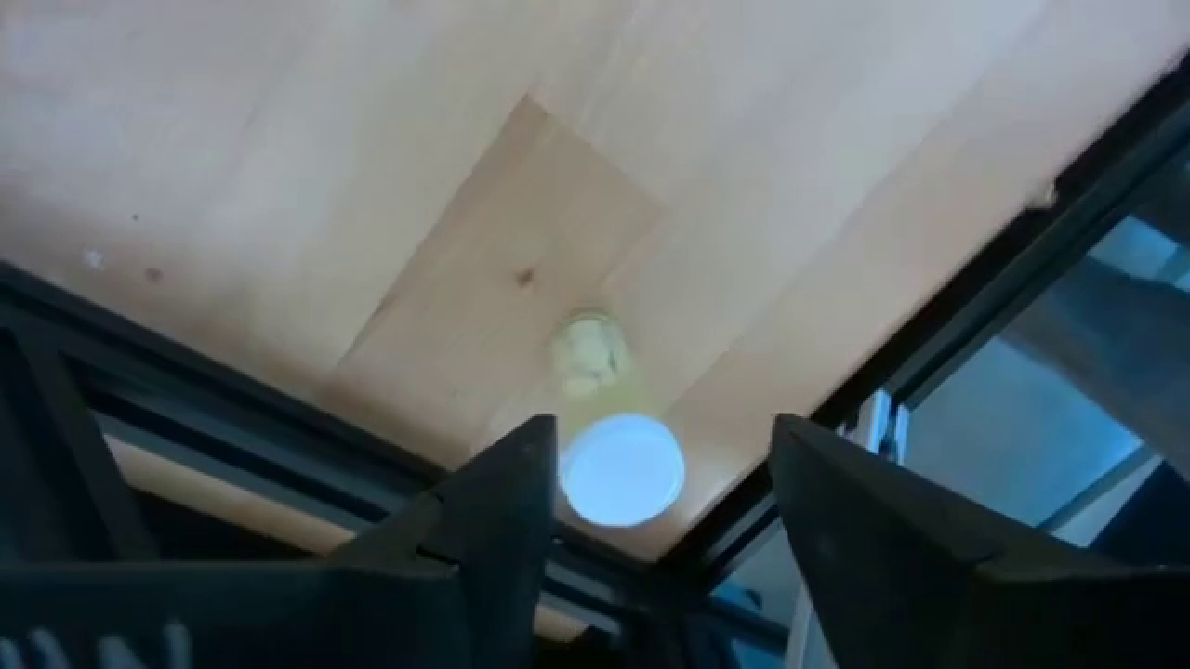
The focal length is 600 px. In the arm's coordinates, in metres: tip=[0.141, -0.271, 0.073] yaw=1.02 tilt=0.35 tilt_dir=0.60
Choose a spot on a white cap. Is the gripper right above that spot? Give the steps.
White cap: at (621, 461)
Where the gripper would land: (552, 290)
Error right in the image ≈ -0.001 m
Error up in the image ≈ -0.014 m
Image right, in the arm's axes = (cos(yaw), sin(yaw)) = (cos(1.02), sin(1.02)) = (0.523, 0.852)
Image up, in the arm's axes = (-sin(yaw), cos(yaw)) = (-0.852, 0.523)
Move = error right × image right + error up × image up = -0.001 × (0.523, 0.852) + (-0.014) × (-0.852, 0.523) = (0.011, -0.008) m
New position = tip + move = (0.141, -0.271) + (0.011, -0.008) = (0.152, -0.279) m
Distance to move = √(0.011² + (-0.008)²) = 0.014 m
Lined up (within 0.02 m)? 0.014 < 0.02, so yes
